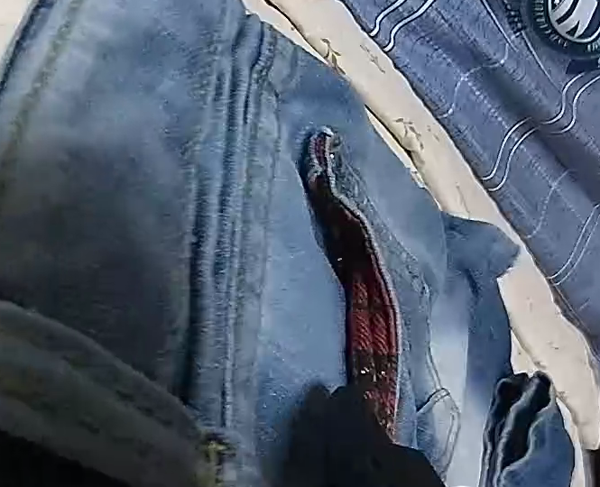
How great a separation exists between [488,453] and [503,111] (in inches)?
10.31

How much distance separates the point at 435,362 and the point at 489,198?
9.86 inches

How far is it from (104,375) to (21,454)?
17 millimetres

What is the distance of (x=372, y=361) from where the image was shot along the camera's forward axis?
0.463 ft

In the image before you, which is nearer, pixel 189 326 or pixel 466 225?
pixel 189 326

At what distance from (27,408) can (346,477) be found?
60mm

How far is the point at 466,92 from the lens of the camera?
39.9 cm

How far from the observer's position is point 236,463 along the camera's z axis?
9.0 cm

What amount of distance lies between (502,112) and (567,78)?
77mm

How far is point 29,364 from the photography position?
66 millimetres

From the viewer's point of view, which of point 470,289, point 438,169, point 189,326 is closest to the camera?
point 189,326

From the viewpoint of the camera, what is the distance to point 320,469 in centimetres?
11.4

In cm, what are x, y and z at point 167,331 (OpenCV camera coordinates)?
(-2.2, 1.5, 8.9)

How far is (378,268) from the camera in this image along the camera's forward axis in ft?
0.48

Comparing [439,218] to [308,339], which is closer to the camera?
[308,339]

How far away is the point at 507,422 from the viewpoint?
0.969 ft

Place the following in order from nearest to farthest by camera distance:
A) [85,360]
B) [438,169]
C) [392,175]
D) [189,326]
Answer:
1. [85,360]
2. [189,326]
3. [392,175]
4. [438,169]

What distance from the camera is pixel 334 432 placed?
105 millimetres

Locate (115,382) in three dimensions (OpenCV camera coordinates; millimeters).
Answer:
(-26, 20, 74)

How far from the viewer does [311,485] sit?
111mm

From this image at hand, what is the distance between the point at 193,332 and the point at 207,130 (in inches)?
1.77

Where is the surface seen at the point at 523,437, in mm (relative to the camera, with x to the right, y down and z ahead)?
(136, 110, 294)

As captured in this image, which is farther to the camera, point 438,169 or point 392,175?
point 438,169
